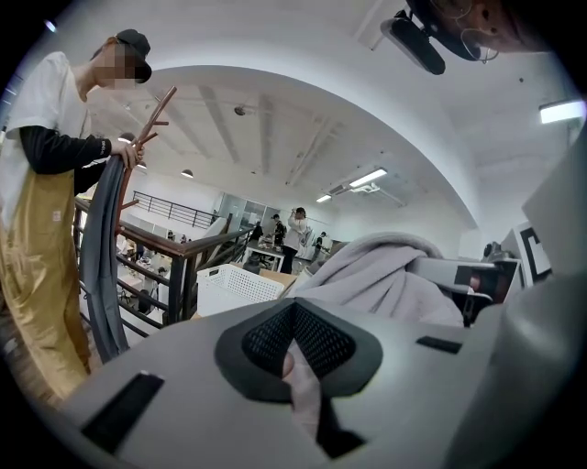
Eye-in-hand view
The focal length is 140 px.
Of the point at (255,126) and the point at (407,237), nearest the camera position is the point at (407,237).
The white slatted basket at (237,288) has a depth from the camera of 2.4 feet.
The estimated distance from the point at (255,126) to the white slatted basket at (237,288) is 12.8 feet.
The camera sees the point at (326,140) at a depth of 9.4 feet.
Between the point at (178,289) and the point at (171,207), the one that lies farther from the camera is the point at (171,207).
The camera's distance to the point at (293,195) comes out to 21.2 feet.
The range from the camera to the point at (372,222) is 14.0 feet.
